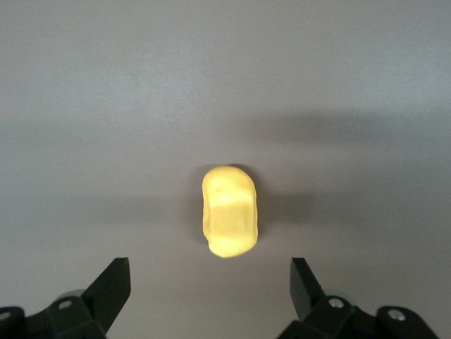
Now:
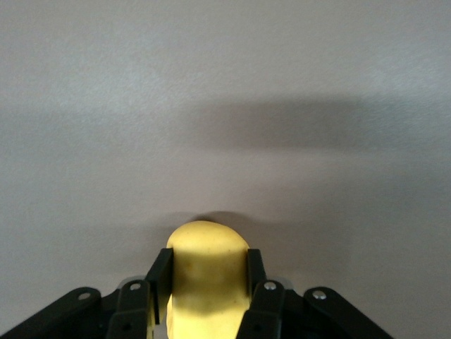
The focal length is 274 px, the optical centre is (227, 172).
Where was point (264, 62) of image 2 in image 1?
[274, 72]
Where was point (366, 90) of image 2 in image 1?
[334, 89]
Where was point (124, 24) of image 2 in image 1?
[191, 49]
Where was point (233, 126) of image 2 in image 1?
[255, 110]
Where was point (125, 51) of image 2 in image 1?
[191, 65]
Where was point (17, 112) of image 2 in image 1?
[121, 101]
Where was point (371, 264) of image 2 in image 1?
[340, 198]
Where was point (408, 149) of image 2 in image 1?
[361, 124]
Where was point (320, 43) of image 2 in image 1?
[307, 61]
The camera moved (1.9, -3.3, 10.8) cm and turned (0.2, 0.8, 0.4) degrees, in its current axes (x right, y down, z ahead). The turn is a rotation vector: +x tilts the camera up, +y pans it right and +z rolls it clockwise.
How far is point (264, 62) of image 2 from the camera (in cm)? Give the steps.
Match in image 1: (274, 72)
Lens distortion: small
Corrected for the turn = (274, 72) rotated by (-0.2, -0.8, -0.4) degrees = (269, 73)
Disparity in y = 73 - 62 = 11 px
Pixels from centre = 73 - 172 = -99 px
Depth = (focal length * move down - pixels from centre * move ahead) / disparity = (274 * (-3.3) - (-99) * 10.8) / 11 = (-904.2 - (-1069.2)) / 11 = 165 / 11 = 15.0 cm
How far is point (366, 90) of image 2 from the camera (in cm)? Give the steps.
Match in image 1: (334, 89)
Lens distortion: small
Corrected for the turn = (334, 89) rotated by (-0.2, -0.8, -0.4) degrees = (329, 90)
Disparity in x = 329 - 366 = -37 px
Pixels from centre = 329 - 227 = 102 px
Depth = (focal length * move right - pixels from centre * move ahead) / disparity = (274 * 1.9 - 102 * 10.8) / (-37) = (520.6 - 1101.6) / (-37) = -581 / (-37) = 15.7 cm
